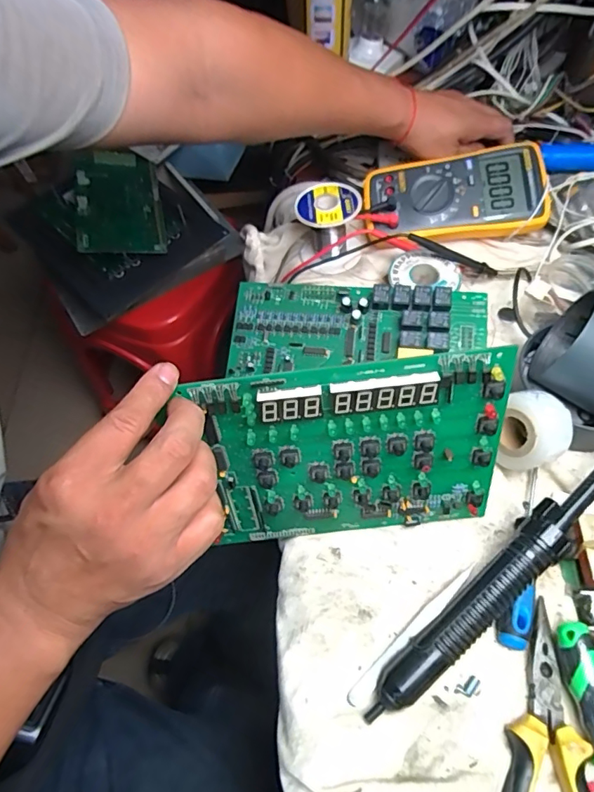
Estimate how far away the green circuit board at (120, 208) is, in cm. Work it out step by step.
Endpoints: (120, 151), (120, 254)
Actual size ≈ 15.1 cm
Size in pixels = 254 − 151 = 103 px
Focal length ≈ 490 px
Depth = focal length × actual size / size in pixels = 490 × 15.1 / 103 = 71.8 cm
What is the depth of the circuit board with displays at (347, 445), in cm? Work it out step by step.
Endpoints: (175, 394), (517, 354)
Actual size ≈ 23.4 cm
Size in pixels = √((517 − 175)² + (394 − 354)²) = 344 px
Depth = focal length × actual size / size in pixels = 490 × 23.4 / 344 = 33.3 cm
